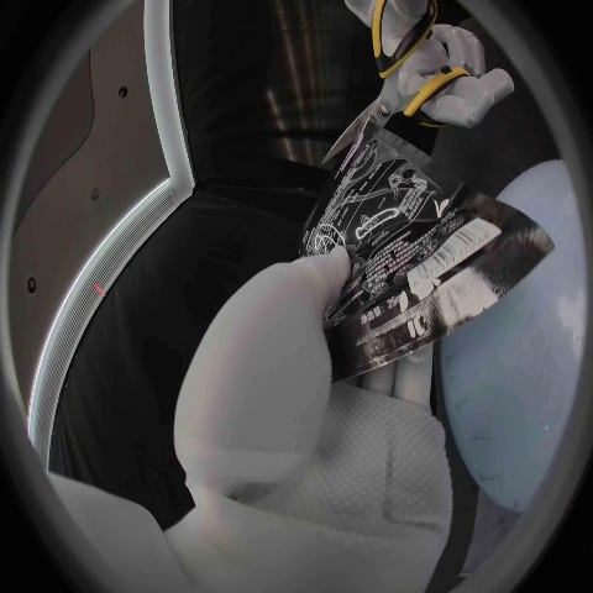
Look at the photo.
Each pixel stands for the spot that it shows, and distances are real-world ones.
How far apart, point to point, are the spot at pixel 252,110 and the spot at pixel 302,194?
21.8 inches
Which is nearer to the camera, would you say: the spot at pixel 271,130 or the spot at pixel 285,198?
The spot at pixel 271,130
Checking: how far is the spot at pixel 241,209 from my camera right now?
42.5 inches
